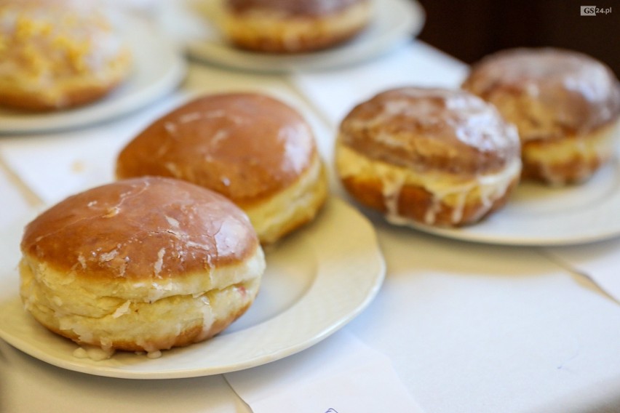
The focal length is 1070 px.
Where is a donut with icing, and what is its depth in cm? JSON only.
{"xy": [140, 264], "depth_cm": 39.8}
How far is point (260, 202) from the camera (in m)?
0.478
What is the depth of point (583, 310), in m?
0.459
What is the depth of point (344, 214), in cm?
51.2
